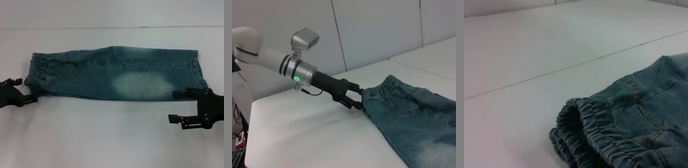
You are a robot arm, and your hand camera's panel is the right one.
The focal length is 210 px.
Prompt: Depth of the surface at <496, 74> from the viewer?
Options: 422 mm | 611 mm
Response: 422 mm

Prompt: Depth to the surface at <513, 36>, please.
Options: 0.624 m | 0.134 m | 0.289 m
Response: 0.624 m

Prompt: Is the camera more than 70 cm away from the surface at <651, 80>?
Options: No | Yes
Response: No

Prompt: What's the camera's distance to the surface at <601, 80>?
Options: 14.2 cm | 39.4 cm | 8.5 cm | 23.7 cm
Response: 39.4 cm

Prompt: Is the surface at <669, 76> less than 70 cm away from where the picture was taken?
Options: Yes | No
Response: Yes

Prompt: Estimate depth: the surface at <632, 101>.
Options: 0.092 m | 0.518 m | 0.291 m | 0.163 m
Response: 0.291 m

